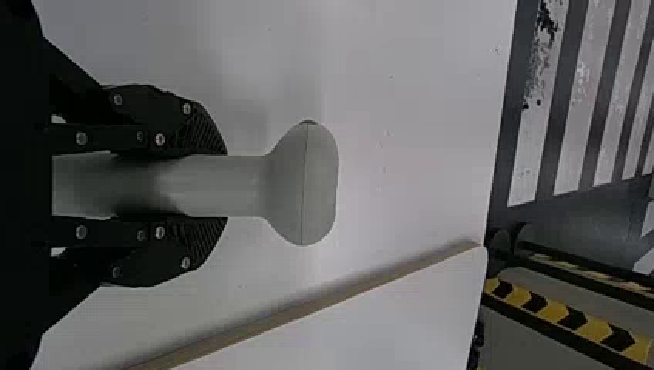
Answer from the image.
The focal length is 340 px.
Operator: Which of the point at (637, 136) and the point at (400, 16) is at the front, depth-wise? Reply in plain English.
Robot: The point at (400, 16), it seems.
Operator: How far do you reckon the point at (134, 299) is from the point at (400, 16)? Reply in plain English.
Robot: roughly 12.3 inches
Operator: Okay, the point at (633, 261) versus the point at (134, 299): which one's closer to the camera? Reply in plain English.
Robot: The point at (134, 299), by the look of it.
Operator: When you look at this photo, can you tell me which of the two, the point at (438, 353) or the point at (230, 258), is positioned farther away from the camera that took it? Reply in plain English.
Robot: The farther one is the point at (438, 353).
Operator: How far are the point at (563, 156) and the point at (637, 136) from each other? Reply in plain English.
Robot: It comes to 82.5 inches.
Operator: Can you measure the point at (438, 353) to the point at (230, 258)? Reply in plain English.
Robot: Estimated: 12.8 inches.
